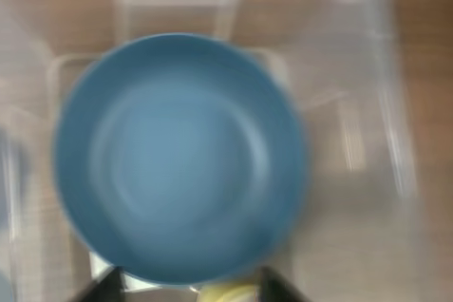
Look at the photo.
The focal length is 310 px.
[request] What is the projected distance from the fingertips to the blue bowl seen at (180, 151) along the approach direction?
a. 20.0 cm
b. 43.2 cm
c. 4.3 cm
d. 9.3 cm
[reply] a. 20.0 cm
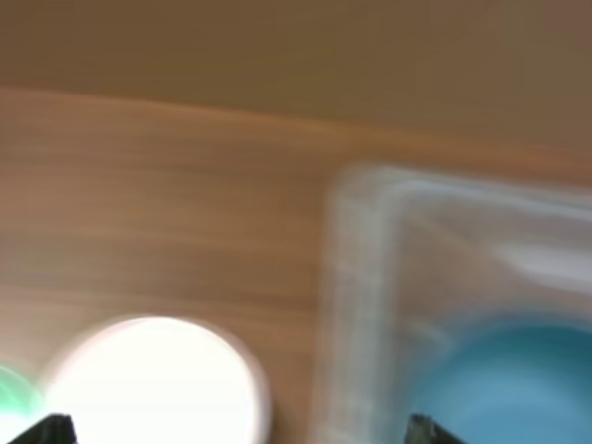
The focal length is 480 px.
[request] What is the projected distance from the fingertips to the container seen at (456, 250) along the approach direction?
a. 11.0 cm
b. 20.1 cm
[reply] b. 20.1 cm
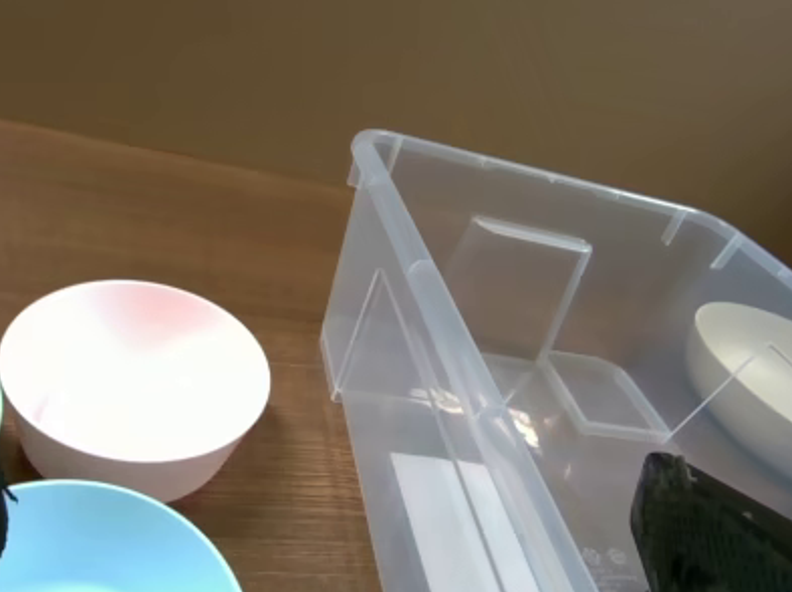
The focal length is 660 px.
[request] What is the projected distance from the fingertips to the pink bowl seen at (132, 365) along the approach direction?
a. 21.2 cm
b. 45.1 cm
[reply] a. 21.2 cm
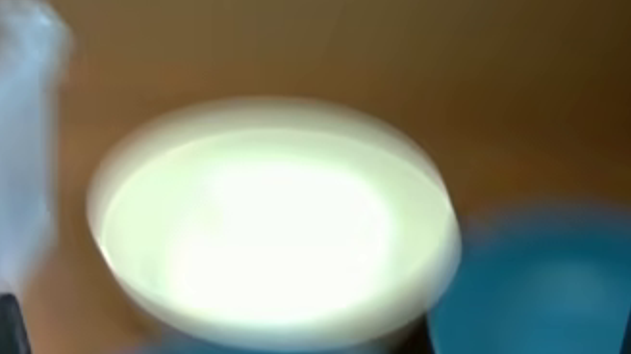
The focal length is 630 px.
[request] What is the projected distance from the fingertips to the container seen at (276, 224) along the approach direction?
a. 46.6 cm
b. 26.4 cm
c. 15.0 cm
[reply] b. 26.4 cm
